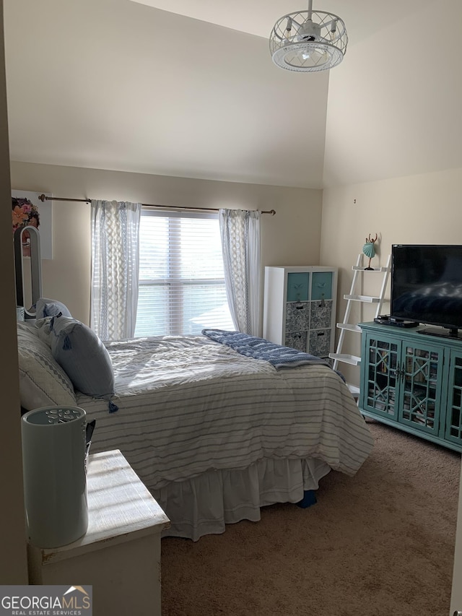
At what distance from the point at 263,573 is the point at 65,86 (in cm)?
344

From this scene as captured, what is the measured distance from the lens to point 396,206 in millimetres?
4609

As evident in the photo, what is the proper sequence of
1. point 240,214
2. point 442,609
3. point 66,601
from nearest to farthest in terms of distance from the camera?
point 66,601 < point 442,609 < point 240,214

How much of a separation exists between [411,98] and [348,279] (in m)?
1.99

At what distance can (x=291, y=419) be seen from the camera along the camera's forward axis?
2.79 m

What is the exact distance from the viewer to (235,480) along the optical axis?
8.88ft

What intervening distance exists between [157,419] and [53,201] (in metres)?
2.52

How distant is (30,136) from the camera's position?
3.87m

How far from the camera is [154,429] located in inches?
96.0

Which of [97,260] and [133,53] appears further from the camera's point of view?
[97,260]

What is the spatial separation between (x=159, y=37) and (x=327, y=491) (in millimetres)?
3247

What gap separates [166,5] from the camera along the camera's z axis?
3107 mm

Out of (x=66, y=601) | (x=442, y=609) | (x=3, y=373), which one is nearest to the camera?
(x=3, y=373)

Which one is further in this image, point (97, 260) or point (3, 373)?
point (97, 260)

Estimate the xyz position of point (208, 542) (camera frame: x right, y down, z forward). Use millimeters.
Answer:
(-114, 1213, 2496)

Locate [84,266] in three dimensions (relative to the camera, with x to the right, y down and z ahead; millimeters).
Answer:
(-1318, -376, 4332)

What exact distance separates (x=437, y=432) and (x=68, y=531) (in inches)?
125

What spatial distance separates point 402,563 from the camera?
2.34m

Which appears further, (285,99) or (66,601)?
(285,99)

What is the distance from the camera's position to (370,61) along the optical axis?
3.75 m

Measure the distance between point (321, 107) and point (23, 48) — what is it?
2525 mm

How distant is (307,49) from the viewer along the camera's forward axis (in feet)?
8.45

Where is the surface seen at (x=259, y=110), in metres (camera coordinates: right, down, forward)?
(0.25, -1.74, 4.24)
